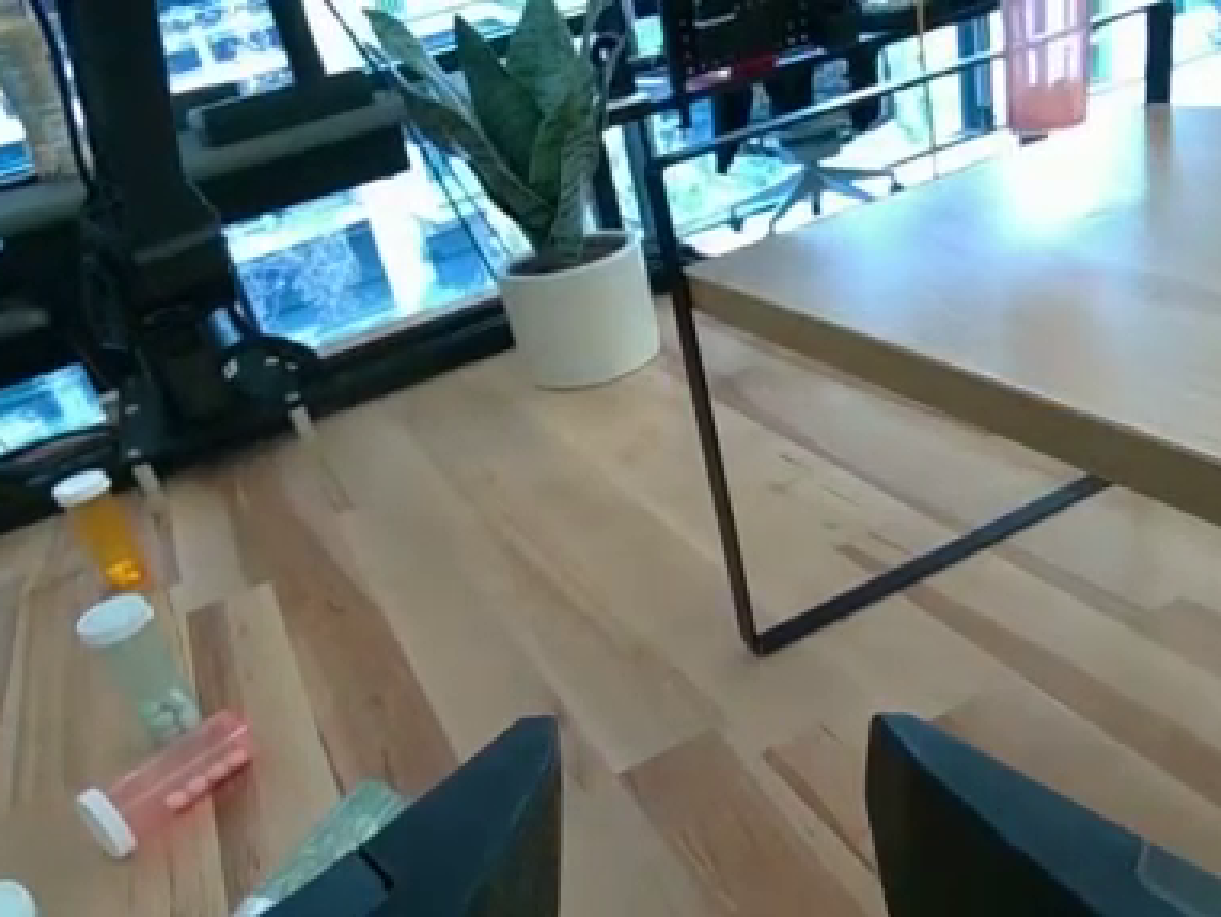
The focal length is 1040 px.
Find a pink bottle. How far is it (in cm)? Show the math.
Position in the image: (123, 812)
Edge pixels: (90, 833), (247, 740)
Size in the image = √((247 − 90)² + (833 − 740)²) = 182 px
Actual size ≈ 6.3 cm
Depth = focal length × actual size ÷ size in the image = 1040 × 6.3 ÷ 182 = 36.0 cm
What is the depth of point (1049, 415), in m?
0.196
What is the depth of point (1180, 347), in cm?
20.3
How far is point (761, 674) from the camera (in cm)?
38.0
